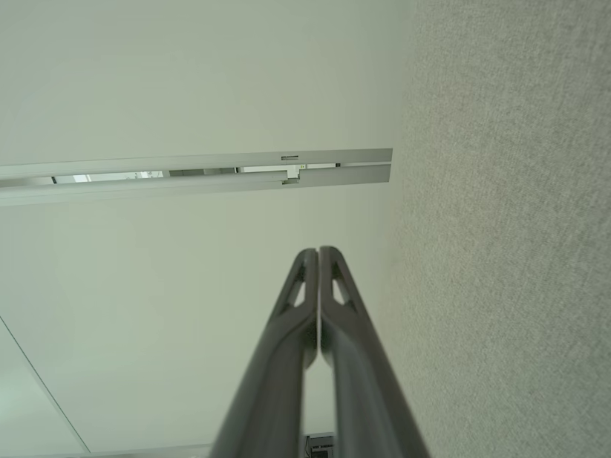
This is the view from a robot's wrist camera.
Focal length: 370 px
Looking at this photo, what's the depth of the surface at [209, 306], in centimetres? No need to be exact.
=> ~96 centimetres
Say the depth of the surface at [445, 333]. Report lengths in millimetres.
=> ~291 millimetres
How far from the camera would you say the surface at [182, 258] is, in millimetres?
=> ~880 millimetres
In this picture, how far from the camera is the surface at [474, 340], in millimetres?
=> ~247 millimetres
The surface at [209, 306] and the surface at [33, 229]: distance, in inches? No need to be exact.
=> ~18 inches
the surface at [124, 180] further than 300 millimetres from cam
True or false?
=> True
